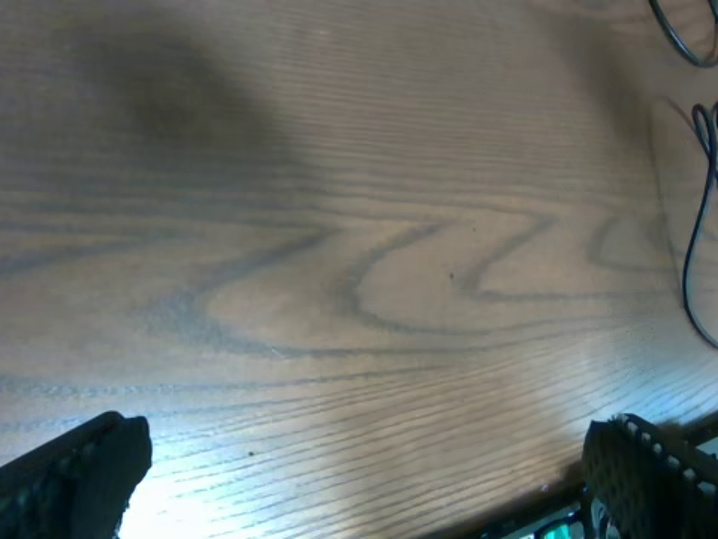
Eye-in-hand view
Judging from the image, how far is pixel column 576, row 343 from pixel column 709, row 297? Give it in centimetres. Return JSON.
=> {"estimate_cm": 20.6}
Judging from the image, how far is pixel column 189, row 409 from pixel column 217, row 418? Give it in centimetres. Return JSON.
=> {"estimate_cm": 1.5}
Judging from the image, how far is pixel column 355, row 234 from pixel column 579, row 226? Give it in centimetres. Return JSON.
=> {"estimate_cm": 21.0}
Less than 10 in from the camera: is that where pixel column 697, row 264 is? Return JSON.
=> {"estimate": false}
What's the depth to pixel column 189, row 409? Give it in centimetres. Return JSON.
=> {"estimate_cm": 25.0}
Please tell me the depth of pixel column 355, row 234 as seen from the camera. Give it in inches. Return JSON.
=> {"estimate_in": 12.0}
